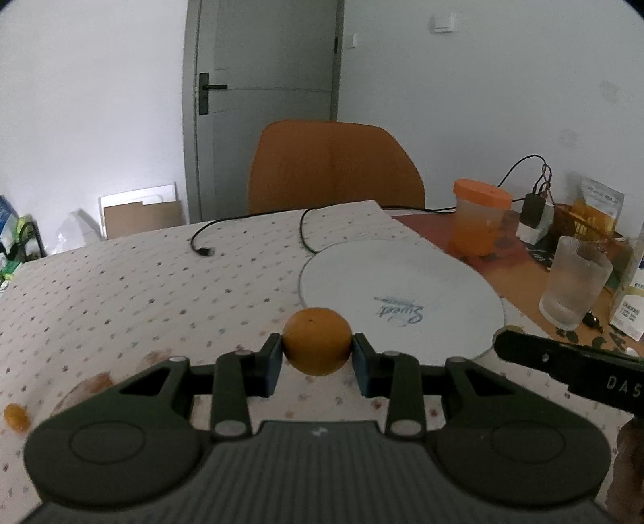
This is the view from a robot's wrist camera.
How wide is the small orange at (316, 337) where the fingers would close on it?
1.2 inches

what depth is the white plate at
12.3 inches

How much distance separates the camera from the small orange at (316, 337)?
5.2 inches

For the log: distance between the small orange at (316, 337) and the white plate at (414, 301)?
8.2 inches

